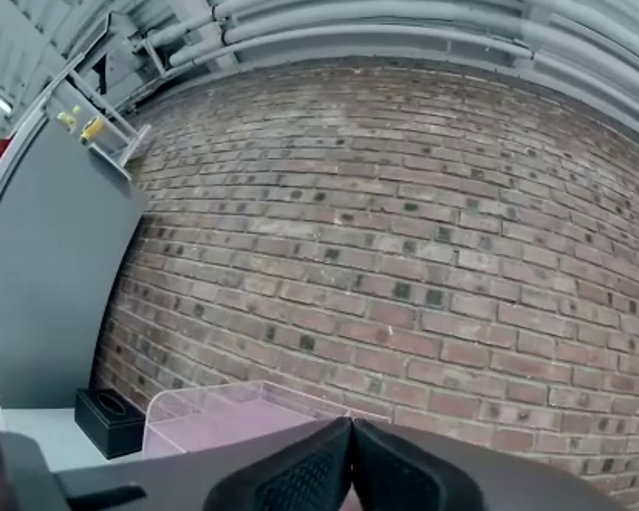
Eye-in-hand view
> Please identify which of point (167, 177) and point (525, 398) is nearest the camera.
Point (525, 398).
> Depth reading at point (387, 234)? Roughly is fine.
Roughly 60 centimetres.
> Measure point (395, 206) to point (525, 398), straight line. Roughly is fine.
Roughly 60 centimetres.
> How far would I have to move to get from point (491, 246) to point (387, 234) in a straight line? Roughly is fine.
Roughly 28 centimetres.
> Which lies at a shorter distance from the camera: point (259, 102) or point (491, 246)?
Point (491, 246).
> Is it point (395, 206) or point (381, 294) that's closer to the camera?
Point (381, 294).
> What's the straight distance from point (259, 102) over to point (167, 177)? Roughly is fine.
Roughly 55 centimetres.
